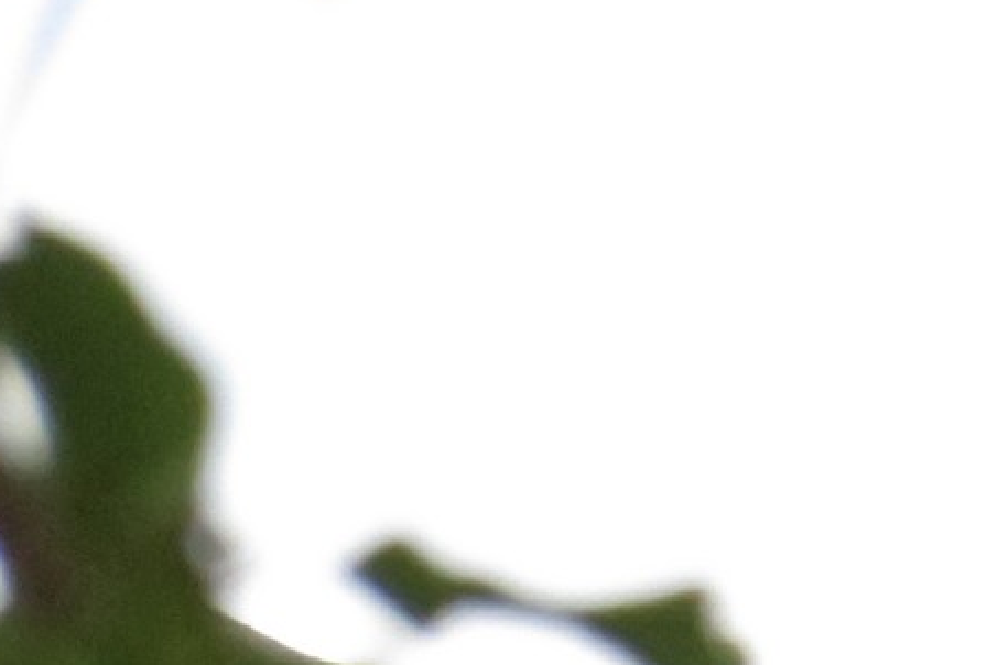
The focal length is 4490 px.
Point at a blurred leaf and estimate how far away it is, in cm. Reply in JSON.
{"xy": [615, 624], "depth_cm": 42.2}
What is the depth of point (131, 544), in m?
0.41
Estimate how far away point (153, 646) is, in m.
0.41
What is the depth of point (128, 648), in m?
0.41
